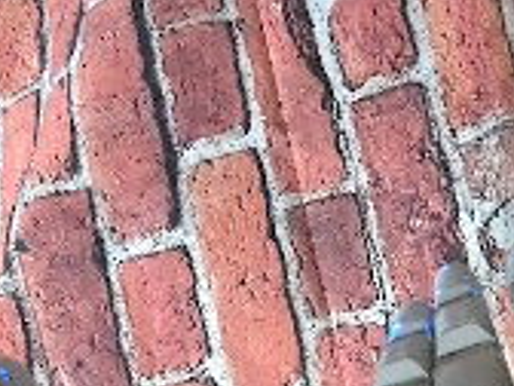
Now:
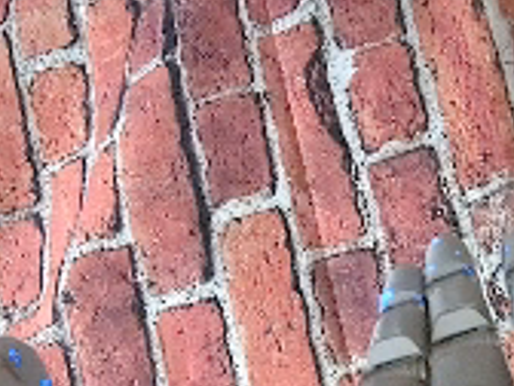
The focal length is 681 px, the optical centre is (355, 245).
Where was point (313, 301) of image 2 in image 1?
[290, 251]
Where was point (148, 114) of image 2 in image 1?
[108, 44]
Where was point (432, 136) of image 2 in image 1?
[421, 71]
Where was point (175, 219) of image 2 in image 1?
[139, 159]
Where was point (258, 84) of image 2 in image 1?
[229, 11]
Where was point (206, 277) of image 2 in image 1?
[173, 223]
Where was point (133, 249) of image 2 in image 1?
[92, 193]
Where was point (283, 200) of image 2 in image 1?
[257, 140]
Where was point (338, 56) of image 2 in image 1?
out of view
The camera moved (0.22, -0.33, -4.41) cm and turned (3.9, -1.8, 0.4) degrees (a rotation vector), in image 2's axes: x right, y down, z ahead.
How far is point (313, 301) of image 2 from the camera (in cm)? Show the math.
Match in image 1: (290, 251)
Lens distortion: small
With the camera's turn undone = (290, 251) rotated by (-3.9, 1.8, -0.4) degrees = (312, 298)
Parallax in y = 298 - 301 = -3 px, too small to triangulate
Depth ≈ 56.4 cm
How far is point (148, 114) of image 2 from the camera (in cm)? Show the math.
Match in image 1: (108, 44)
Lens distortion: small, but non-square pixels can throw off triangulation
Depth ≈ 60.1 cm
